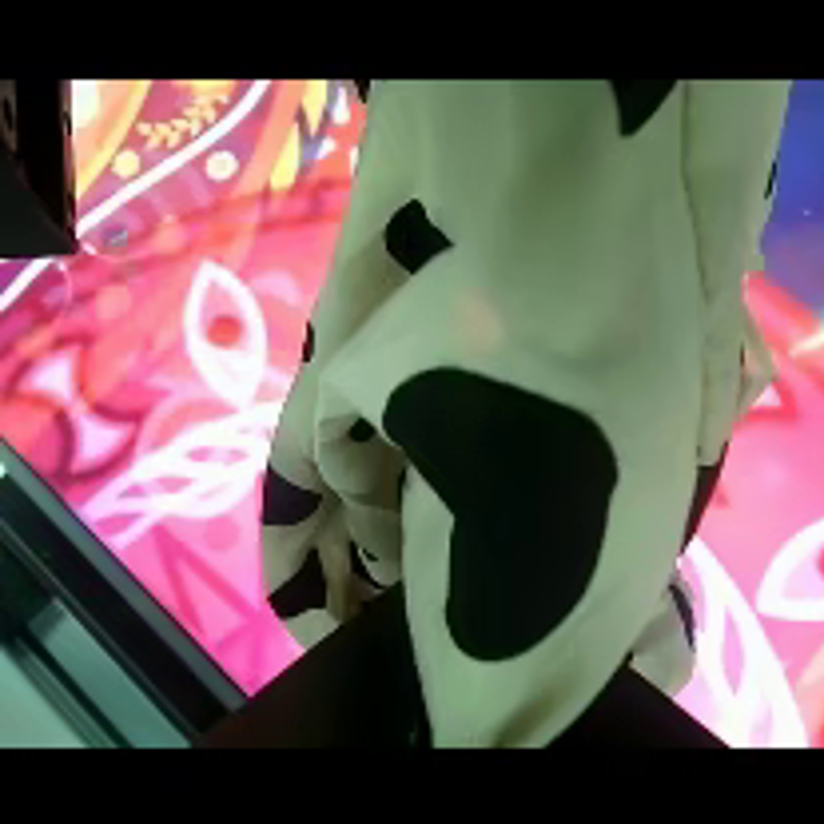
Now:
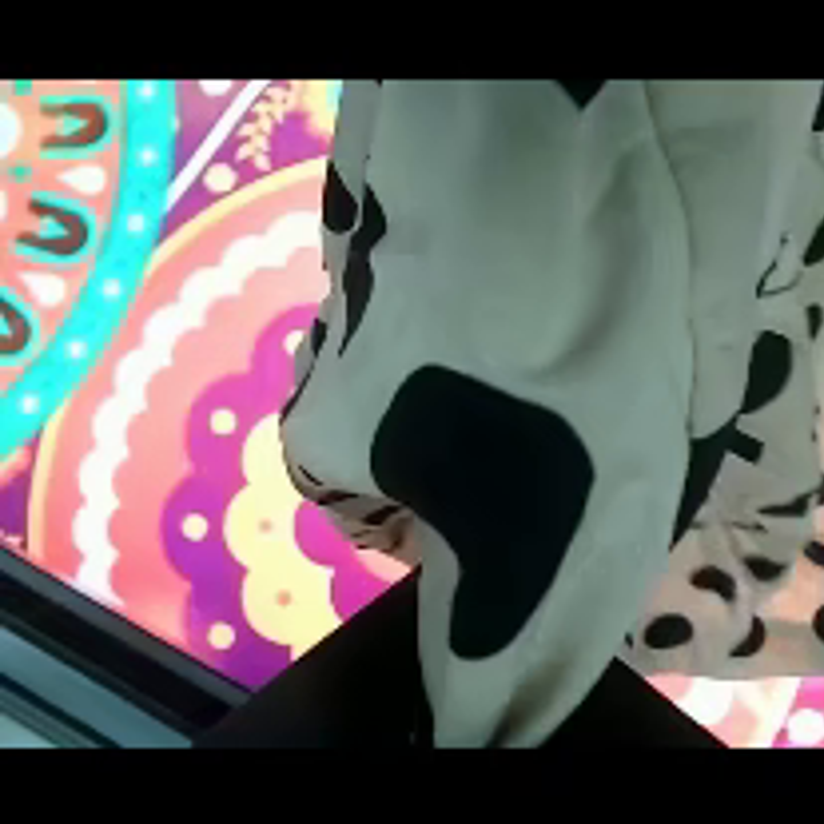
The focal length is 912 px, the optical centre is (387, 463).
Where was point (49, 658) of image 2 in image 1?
[142, 693]
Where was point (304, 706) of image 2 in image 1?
on the gripper
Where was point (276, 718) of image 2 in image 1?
on the gripper
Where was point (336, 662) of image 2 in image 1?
on the gripper
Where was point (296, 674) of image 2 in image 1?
on the gripper
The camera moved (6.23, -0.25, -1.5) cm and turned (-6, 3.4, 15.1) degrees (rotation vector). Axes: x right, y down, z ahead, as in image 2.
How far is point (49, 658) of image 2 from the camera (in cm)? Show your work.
Same point in image 1: (142, 693)
Lens distortion: small
With the camera's turn undone = (142, 693) rotated by (6, -3.4, -15.1) degrees = (146, 659)
Shift in x = 146 - 49 = 97 px
Pixels from centre = 146 - 387 = -241 px
Depth = (focal length × move right - pixels from centre × move ahead) / shift = (912 × 6.23 - (-241) × (-1.5)) / 97 = (5681.76 - 361.5) / 97 = 5320.26 / 97 = 54.8 cm
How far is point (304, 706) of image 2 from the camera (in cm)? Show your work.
Same point in image 1: it moves with the camera, so can't triangulate
Depth by eye ≈ 11.1 cm
